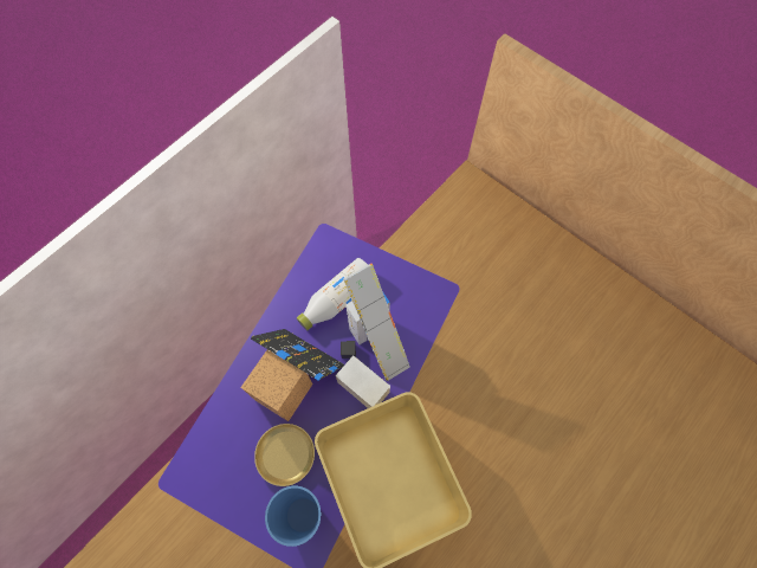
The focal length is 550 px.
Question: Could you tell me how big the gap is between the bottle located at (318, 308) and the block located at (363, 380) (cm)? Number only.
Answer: 8.4

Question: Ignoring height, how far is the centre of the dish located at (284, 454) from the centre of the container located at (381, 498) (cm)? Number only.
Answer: 17.3

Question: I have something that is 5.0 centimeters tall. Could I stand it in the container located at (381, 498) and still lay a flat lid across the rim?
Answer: Yes

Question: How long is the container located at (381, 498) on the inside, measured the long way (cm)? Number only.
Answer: 19.5

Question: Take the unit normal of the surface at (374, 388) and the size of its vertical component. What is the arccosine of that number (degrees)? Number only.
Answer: 0

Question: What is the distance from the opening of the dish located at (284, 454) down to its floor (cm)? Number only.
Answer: 1.2

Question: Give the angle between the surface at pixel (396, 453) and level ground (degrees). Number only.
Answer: 0

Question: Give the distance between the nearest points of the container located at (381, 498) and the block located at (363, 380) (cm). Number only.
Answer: 0.8

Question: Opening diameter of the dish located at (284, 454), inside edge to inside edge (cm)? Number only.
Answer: 9.3

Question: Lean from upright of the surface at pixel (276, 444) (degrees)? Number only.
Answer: 90

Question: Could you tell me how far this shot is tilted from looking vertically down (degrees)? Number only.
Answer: 23

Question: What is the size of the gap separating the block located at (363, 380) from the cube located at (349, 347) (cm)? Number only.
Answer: 0.8

